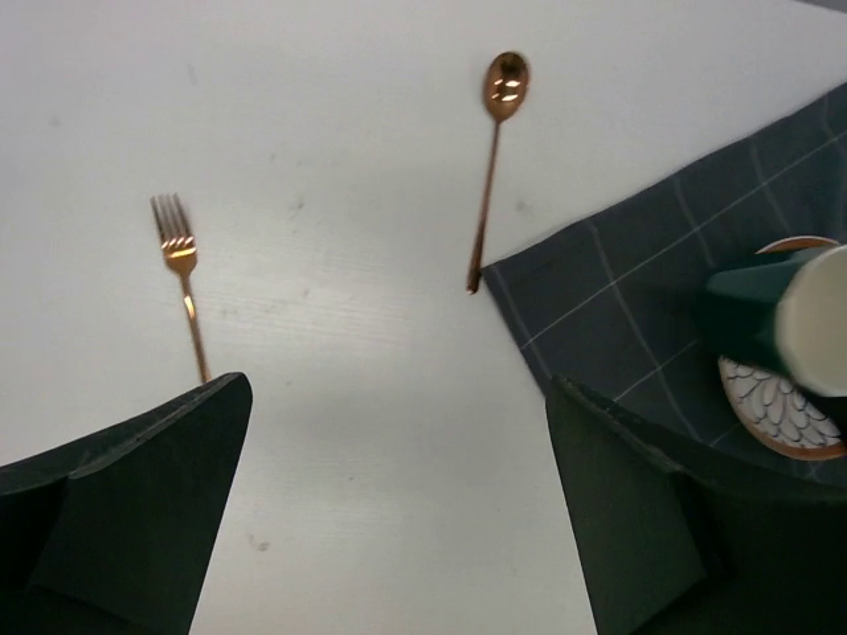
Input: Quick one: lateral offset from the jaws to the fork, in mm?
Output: 187 to the left
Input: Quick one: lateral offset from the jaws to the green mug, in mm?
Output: 231 to the right
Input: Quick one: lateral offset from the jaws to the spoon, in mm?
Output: 79 to the right
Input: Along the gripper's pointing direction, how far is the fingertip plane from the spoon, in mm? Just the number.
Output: 359
